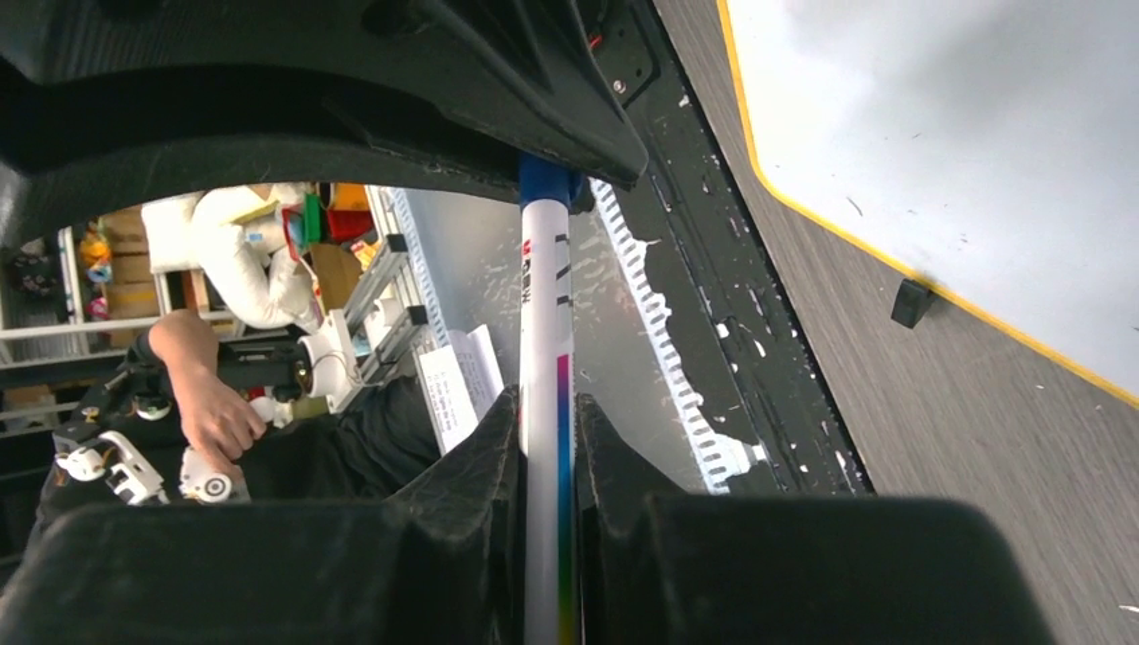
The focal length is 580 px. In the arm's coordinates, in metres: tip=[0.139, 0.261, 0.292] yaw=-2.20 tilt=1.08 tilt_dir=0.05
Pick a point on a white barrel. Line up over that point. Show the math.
White barrel: pixel (545, 323)
Where the gripper would land: (912, 325)
Error right in the picture: about 0.029 m (measured in the arm's xy plane; from this camera angle, the point appears left of the landing spot)
Error up in the picture: about 0.023 m
Picture right, in the arm's axes = (cos(yaw), sin(yaw)) = (cos(-2.20), sin(-2.20)) = (-0.589, -0.808)
Picture up, in the arm's axes = (-sin(yaw), cos(yaw)) = (0.808, -0.589)
Move = error right * picture right + error up * picture up = 0.029 * (-0.589, -0.808) + 0.023 * (0.808, -0.589) = (0.002, -0.037) m
Target = tip + move = (0.139, 0.261) + (0.002, -0.037) = (0.141, 0.224) m
Distance to move = sqrt(0.002^2 + (-0.037)^2) = 0.037 m
Lined up already (within 0.02 m)? 0.037 >= 0.02, so no
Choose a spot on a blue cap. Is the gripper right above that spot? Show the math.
Blue cap: pixel (544, 182)
Where the gripper would land: (912, 325)
Error right in the picture: about 0.013 m (measured in the arm's xy plane; from this camera angle, the point appears left of the landing spot)
Error up in the picture: about 0.052 m
Picture right, in the arm's axes = (cos(yaw), sin(yaw)) = (cos(-2.20), sin(-2.20)) = (-0.589, -0.808)
Picture up, in the arm's axes = (-sin(yaw), cos(yaw)) = (0.808, -0.589)
Move = error right * picture right + error up * picture up = 0.013 * (-0.589, -0.808) + 0.052 * (0.808, -0.589) = (0.034, -0.041) m
Target = tip + move = (0.139, 0.261) + (0.034, -0.041) = (0.173, 0.220) m
Distance to move = sqrt(0.034^2 + (-0.041)^2) = 0.053 m
Lined up (within 0.02 m)? 0.053 >= 0.02, so no
